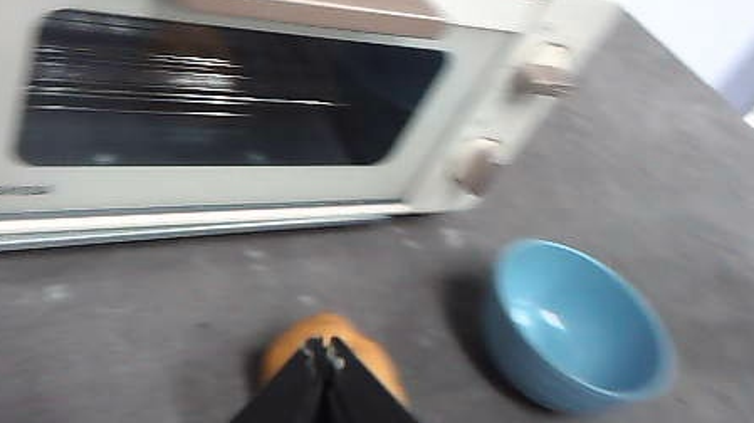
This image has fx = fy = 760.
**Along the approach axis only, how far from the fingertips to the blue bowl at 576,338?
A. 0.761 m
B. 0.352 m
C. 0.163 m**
B

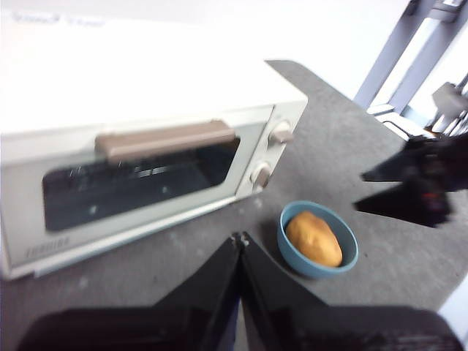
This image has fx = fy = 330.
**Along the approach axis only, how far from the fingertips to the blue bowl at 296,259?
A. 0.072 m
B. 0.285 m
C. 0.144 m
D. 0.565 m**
B

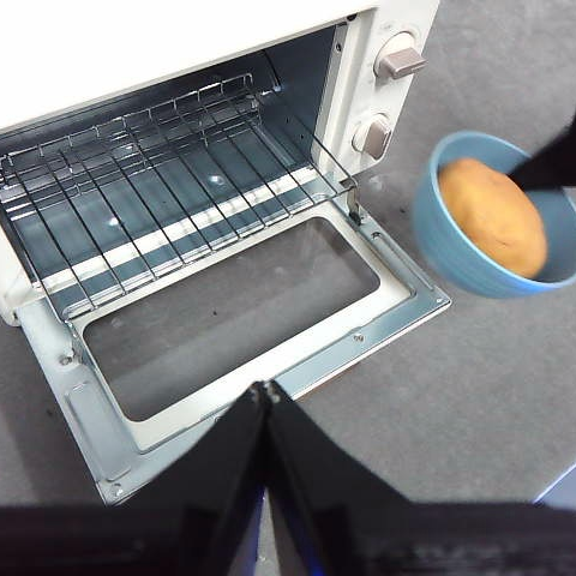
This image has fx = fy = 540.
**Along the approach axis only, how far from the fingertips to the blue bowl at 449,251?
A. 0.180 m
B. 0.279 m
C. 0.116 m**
B

